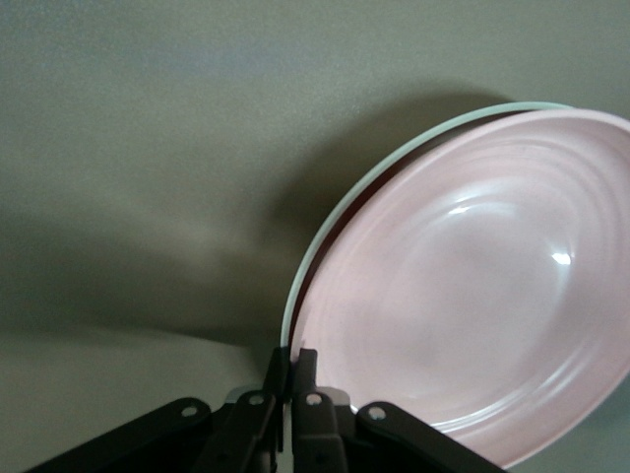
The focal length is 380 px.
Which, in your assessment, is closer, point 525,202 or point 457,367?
point 525,202

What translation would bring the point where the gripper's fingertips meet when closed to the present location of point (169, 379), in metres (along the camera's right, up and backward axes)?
(-0.059, -0.003, -0.013)

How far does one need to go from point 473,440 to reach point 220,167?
19.9cm

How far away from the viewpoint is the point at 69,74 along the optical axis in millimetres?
124

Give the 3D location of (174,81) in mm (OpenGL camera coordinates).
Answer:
(-50, 56, -132)

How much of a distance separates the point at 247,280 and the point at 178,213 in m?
0.041

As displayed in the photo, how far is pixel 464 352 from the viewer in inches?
7.92

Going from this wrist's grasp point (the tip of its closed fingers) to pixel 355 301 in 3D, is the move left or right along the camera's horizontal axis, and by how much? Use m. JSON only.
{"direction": "right", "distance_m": 0.027}

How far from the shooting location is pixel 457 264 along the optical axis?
0.594 ft

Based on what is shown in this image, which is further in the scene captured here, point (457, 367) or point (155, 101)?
point (457, 367)

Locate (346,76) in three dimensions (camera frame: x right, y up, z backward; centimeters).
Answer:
(1.1, 6.3, -14.7)

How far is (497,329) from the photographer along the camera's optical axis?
20.2 cm

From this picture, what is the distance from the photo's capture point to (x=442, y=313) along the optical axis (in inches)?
7.45

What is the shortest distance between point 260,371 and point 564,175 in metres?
0.168

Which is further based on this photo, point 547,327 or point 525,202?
point 547,327

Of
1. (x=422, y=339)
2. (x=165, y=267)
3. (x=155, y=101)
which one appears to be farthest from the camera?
(x=422, y=339)

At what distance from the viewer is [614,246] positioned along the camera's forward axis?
18.9 centimetres

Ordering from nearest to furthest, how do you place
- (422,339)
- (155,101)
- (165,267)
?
(155,101), (165,267), (422,339)

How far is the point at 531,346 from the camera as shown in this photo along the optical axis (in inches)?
8.28

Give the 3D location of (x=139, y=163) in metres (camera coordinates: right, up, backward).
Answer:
(-0.066, 0.028, -0.139)

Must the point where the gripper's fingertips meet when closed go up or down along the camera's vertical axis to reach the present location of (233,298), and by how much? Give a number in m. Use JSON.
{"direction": "up", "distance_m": 0.037}

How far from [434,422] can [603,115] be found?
0.166 metres

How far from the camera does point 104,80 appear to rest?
12.7cm

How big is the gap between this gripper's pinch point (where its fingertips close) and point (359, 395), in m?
0.039

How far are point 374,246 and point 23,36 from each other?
0.140 m

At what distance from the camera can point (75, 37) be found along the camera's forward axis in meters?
0.121
